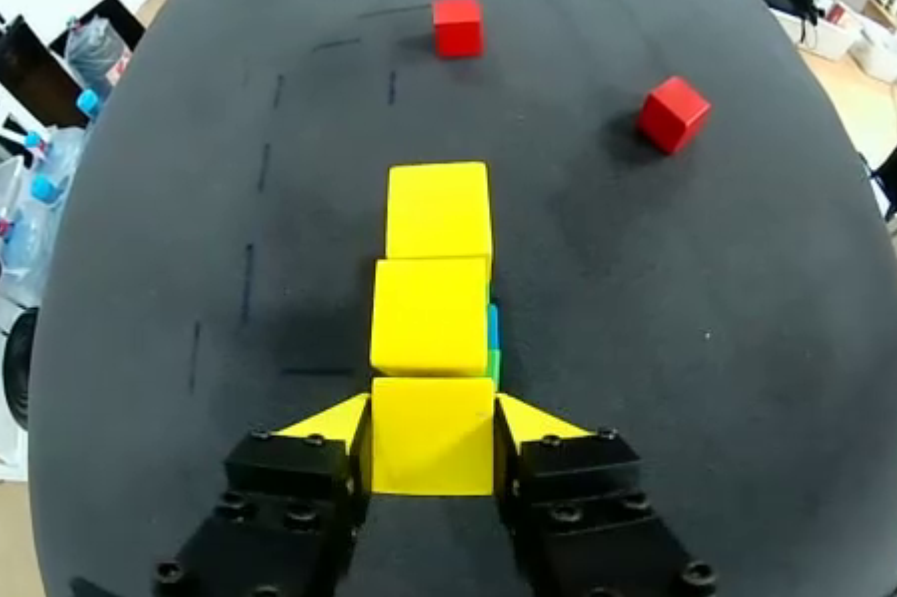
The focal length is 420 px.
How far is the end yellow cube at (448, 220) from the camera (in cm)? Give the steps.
True span ≈ 3.0 cm
Endpoints: (388, 220), (490, 220)
Apparent span = 490 - 388 = 102 px
Depth = focal length · true span / apparent span = 420 · 3.0 / 102 = 12.4 cm
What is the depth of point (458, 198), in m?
0.12
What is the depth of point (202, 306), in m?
0.21
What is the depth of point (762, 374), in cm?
16.6
